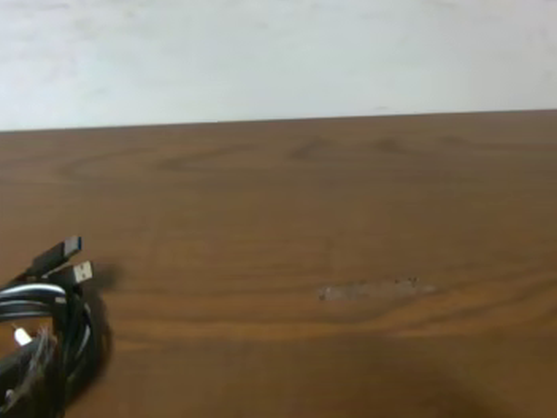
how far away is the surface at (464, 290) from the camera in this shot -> About 34.6cm from the camera.
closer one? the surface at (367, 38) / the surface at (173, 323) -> The surface at (173, 323) is the nearer one.
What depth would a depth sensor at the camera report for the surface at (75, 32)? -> Roughly 56.3cm from the viewpoint.
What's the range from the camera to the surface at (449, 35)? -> Roughly 54.3cm.
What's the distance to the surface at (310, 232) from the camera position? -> Depth: 41.5cm.
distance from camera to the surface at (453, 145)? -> It's about 52.7cm away.
